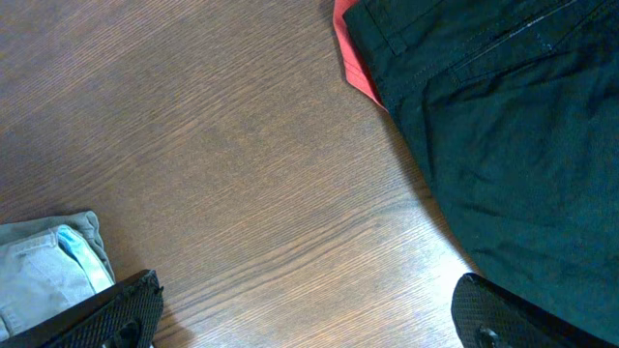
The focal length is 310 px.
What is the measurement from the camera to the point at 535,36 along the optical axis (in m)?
0.249

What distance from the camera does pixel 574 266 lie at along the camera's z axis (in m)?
0.279

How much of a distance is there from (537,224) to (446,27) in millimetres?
189

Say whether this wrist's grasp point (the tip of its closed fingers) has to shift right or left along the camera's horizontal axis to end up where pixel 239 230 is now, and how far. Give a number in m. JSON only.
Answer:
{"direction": "left", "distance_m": 0.069}

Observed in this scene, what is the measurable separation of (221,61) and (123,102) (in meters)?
0.110

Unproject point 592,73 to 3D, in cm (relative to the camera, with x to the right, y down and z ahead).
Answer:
(22.1, -7.7, 24.1)

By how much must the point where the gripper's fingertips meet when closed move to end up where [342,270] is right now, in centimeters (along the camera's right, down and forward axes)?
(3.7, 6.4, 22.3)

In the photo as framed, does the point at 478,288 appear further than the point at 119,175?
No

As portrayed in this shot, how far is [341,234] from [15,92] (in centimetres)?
37.0

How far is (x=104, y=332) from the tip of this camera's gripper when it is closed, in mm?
52

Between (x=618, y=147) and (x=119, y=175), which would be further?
(x=119, y=175)

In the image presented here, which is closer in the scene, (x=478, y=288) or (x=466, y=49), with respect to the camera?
(x=478, y=288)

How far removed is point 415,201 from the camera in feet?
1.012

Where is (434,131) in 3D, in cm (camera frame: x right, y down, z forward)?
(11.2, -3.6, 27.3)

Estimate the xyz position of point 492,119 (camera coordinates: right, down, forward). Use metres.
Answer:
(0.156, -0.045, 0.262)

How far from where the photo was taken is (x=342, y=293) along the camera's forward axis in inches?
12.57

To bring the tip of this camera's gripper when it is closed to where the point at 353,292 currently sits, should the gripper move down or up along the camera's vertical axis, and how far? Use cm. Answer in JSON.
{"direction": "down", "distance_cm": 8.7}

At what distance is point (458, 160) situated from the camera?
273mm

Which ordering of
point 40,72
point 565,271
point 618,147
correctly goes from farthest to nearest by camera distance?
point 40,72 → point 565,271 → point 618,147

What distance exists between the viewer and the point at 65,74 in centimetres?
32.1

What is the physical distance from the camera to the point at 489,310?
0.077 metres

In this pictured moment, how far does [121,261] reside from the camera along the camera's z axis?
0.331 m

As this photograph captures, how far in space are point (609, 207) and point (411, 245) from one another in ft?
0.532

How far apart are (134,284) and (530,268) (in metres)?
0.326

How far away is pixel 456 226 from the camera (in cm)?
28.3

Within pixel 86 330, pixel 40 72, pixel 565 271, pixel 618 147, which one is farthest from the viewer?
pixel 40 72
